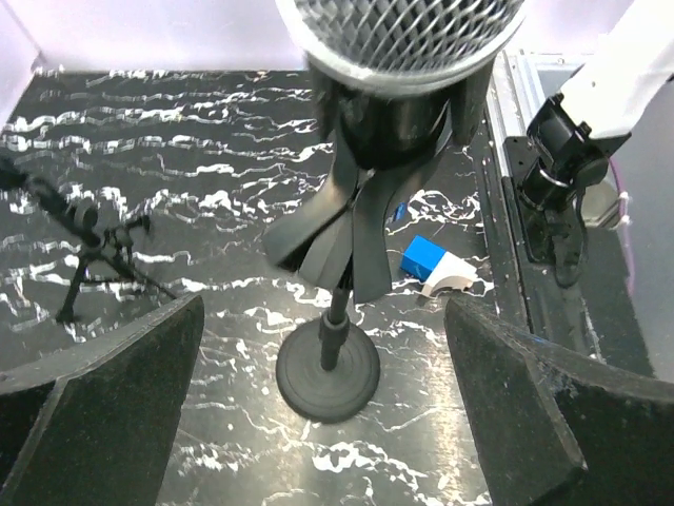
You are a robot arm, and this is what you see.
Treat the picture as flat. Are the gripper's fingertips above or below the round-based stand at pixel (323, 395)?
above
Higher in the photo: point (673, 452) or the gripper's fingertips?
the gripper's fingertips
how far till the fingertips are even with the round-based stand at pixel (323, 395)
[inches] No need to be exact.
about 3 in
